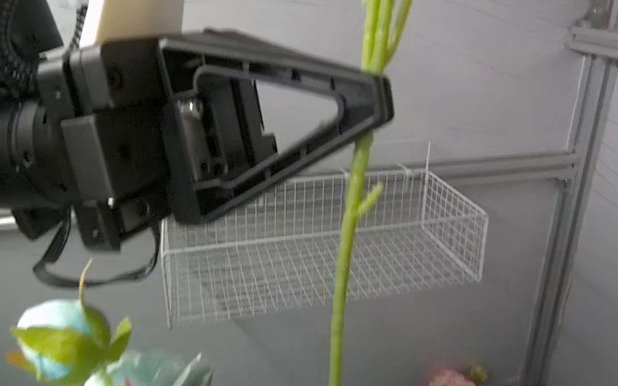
Prompt: What's the distance from my viewpoint to the surface at x=528, y=144?
(A) 78 cm
(B) 134 cm
Response: (A) 78 cm

Prompt: Judging from the image, how far is the surface at x=528, y=144 from the surface at x=466, y=115?
(A) 7 cm
(B) 5 cm
(C) 3 cm
(D) 12 cm
Response: (D) 12 cm

Prompt: So how far away from us is the surface at x=466, y=115 in this picture?
(A) 73 cm
(B) 35 cm
Response: (A) 73 cm

Prompt: Figure out whether the surface at x=583, y=62 or the surface at x=571, y=269 is nearer the camera.
(A) the surface at x=583, y=62
(B) the surface at x=571, y=269
Response: (A) the surface at x=583, y=62

